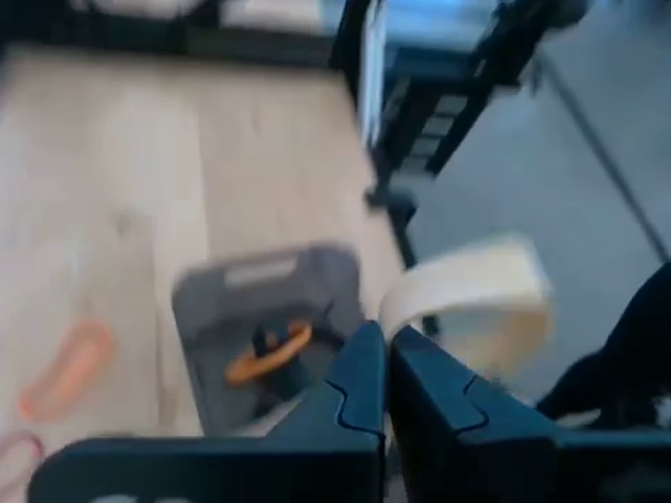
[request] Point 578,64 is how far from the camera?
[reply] 251 cm
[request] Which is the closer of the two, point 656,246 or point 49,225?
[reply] point 49,225
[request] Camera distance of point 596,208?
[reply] 189 cm
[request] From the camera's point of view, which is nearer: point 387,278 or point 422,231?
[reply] point 387,278
